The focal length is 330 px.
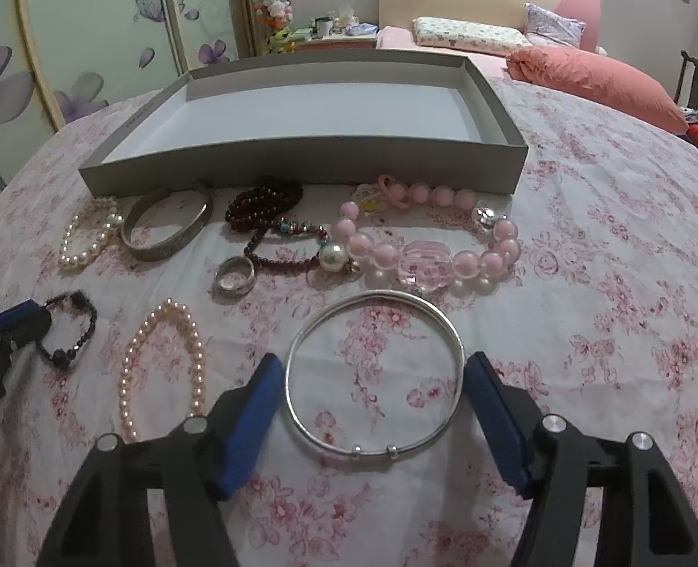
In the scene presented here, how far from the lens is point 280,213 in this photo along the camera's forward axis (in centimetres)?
17.8

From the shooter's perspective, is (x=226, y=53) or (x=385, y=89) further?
(x=226, y=53)

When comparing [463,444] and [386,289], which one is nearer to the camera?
[463,444]

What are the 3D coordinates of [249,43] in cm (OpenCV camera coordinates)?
(-71.2, -161.5, 172.7)

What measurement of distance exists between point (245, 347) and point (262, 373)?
0.032 meters

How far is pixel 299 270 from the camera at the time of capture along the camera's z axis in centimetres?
15.6

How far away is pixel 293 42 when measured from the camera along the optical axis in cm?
159.1

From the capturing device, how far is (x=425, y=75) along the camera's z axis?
0.289m

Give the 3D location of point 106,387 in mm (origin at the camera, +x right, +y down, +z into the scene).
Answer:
(-120, 50, 123)

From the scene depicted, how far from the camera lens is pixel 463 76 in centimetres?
27.8

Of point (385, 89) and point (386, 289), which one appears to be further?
point (385, 89)

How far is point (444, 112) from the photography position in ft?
0.813

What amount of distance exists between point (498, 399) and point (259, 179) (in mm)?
175

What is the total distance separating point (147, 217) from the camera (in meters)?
0.193

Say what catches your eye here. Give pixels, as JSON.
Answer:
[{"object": "silver ring", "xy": [234, 278]}, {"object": "pink bead bracelet", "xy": [425, 250]}, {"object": "thin silver bangle", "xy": [301, 342]}]

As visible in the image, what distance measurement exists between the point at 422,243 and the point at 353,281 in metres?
0.041

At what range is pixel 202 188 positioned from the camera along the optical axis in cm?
19.2

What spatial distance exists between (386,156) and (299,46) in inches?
77.11
